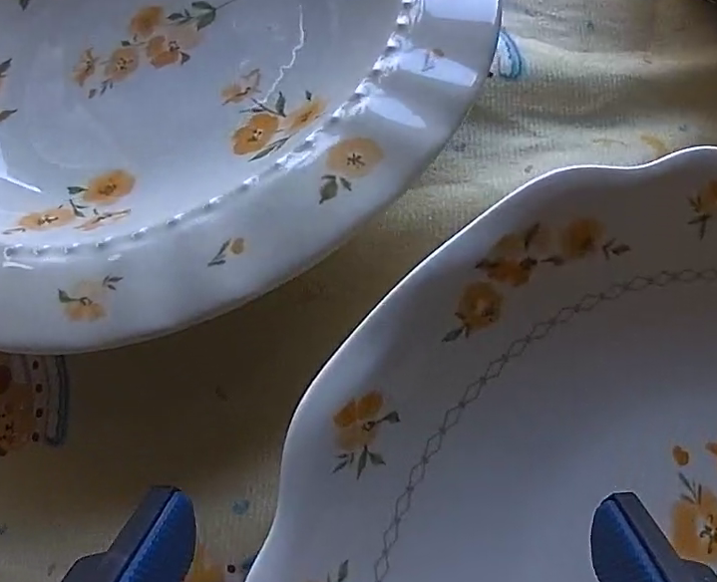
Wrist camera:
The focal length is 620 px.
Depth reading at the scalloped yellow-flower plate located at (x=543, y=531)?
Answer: I'd estimate 12.5 cm.
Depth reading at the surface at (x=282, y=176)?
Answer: I'd estimate 12.8 cm.
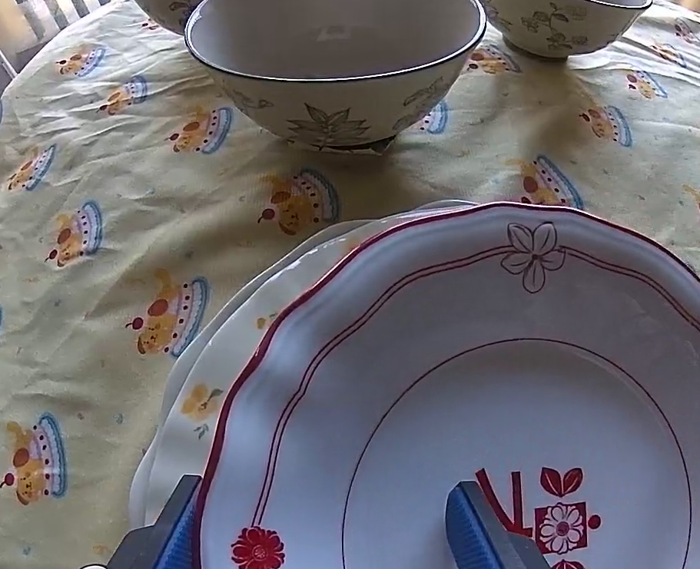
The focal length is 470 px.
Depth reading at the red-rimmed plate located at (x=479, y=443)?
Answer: I'd estimate 12.3 cm.
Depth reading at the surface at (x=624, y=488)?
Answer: I'd estimate 11.7 cm.
